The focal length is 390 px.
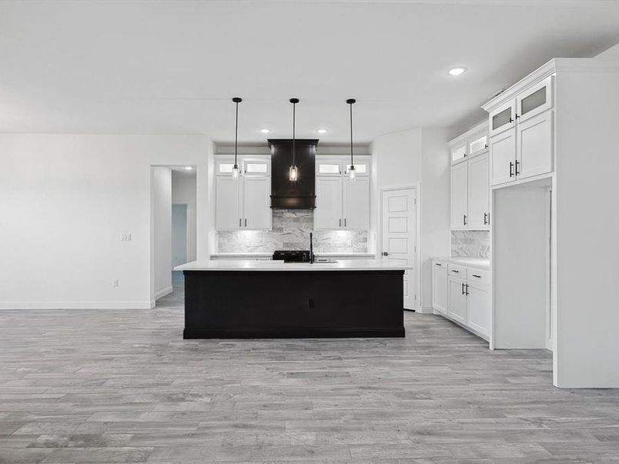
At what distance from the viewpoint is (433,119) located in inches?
234

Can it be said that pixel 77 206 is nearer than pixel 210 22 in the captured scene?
No

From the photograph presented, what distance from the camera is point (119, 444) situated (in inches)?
92.7

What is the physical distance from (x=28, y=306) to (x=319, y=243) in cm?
527

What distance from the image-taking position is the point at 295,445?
2.38 meters

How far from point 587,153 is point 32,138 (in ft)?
25.7

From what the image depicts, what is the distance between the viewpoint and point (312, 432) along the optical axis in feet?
8.30

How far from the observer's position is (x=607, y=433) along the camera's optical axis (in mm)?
2588

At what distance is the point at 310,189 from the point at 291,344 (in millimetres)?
3457

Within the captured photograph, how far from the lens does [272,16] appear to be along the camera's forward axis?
10.0 ft

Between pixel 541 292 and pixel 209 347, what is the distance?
3.77 m

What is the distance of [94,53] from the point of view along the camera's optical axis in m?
3.65

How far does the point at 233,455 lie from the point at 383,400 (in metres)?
1.27

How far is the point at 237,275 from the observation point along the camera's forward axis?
479 cm

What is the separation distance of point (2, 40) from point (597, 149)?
17.2 ft

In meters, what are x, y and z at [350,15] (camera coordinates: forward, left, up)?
(3.06, -0.32, 1.70)

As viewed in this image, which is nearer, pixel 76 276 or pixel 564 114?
pixel 564 114

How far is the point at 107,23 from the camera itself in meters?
3.13

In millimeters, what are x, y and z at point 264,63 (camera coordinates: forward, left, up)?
(3900, 459, 1698)

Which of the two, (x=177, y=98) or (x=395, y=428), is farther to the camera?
(x=177, y=98)

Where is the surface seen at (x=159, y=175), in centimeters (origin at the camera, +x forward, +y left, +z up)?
(725, 284, 106)

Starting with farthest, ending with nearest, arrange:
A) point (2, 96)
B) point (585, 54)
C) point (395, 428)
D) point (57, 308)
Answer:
point (57, 308) > point (2, 96) > point (585, 54) > point (395, 428)

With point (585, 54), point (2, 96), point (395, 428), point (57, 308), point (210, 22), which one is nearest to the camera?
point (395, 428)
